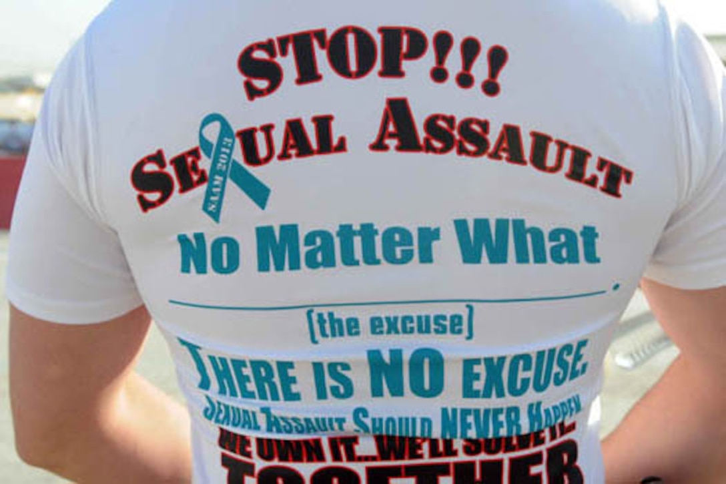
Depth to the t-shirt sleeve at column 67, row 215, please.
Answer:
80.3cm
